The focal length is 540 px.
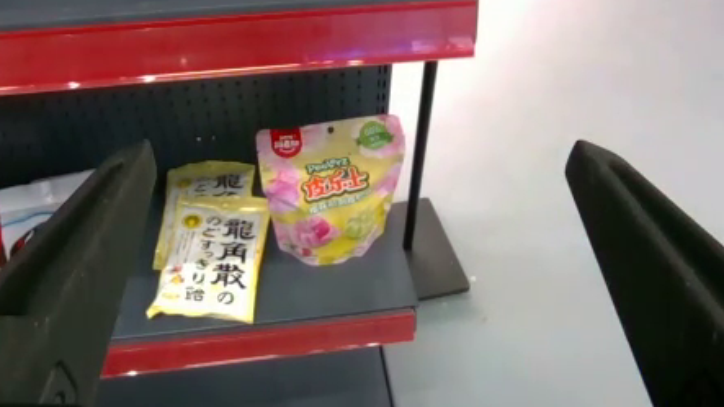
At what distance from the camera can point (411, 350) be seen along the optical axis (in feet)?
4.097

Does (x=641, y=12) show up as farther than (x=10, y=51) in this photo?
Yes

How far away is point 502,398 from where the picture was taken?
3.956 ft

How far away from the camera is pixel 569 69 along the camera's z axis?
1973 millimetres

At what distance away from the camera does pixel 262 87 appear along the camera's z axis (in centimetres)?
77.5

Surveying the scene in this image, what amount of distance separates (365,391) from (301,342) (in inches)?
16.66

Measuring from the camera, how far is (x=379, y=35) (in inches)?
14.58

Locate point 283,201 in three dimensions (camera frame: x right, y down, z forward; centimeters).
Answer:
(-9.6, -0.1, 65.4)

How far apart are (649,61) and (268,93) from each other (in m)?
1.772

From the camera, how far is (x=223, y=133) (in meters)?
0.813

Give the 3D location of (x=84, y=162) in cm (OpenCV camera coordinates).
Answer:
(-43.1, -6.2, 80.2)

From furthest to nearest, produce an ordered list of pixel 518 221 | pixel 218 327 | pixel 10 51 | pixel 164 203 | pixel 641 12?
pixel 641 12
pixel 518 221
pixel 164 203
pixel 218 327
pixel 10 51

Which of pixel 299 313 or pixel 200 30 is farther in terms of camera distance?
pixel 299 313

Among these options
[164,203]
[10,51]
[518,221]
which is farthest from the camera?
[518,221]

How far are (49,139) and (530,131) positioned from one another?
141.4cm

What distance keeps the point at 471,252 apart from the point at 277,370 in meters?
0.623

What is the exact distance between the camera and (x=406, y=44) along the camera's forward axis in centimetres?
37.6

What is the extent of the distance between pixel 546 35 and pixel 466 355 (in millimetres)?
1374

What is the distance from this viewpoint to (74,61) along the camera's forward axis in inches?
13.38

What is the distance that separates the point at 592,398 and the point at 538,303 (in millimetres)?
233

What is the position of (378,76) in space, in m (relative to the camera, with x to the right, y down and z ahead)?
(0.024, -0.188, 0.801)

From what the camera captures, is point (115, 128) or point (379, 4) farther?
point (115, 128)

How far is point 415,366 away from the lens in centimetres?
123.0
